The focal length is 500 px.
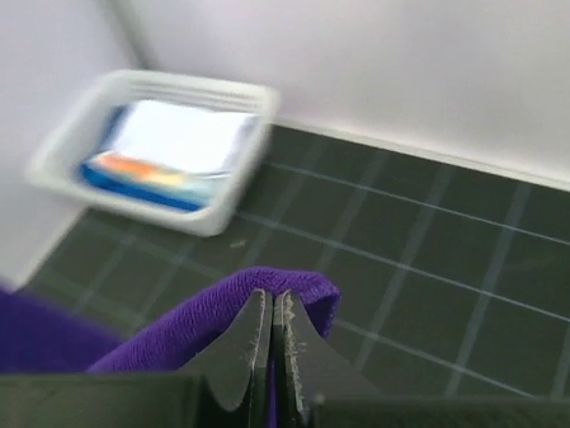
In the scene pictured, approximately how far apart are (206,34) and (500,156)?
0.502 metres

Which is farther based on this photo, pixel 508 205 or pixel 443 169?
pixel 443 169

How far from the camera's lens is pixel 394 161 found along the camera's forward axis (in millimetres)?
788

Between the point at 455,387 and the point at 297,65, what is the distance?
51.7 cm

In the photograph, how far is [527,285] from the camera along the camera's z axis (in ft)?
2.047

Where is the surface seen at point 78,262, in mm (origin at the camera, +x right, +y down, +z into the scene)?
(-332, 78, 792)

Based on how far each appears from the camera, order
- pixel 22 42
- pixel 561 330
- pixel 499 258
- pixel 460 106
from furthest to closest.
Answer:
pixel 22 42
pixel 460 106
pixel 499 258
pixel 561 330

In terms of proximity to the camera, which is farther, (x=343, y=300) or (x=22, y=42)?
(x=22, y=42)

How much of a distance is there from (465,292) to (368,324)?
13.1 centimetres

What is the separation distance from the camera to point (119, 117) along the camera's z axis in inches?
34.49

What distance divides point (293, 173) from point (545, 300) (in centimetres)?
40.9

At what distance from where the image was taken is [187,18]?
82.5 cm

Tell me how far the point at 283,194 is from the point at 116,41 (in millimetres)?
416

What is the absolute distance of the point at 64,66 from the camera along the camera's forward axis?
813 mm

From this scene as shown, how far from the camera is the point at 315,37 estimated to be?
2.387 feet

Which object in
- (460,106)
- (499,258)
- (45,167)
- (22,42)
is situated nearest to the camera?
(499,258)

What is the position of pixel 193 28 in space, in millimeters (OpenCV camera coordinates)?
(-150, -304, 835)

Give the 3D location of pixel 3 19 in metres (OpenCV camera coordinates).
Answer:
(-0.396, -0.272, 0.708)

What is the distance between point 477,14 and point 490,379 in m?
0.423

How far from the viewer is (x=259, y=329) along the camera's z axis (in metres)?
0.105

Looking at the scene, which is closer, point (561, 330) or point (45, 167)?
point (561, 330)

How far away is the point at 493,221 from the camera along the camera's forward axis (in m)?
0.688

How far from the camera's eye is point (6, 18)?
711 millimetres
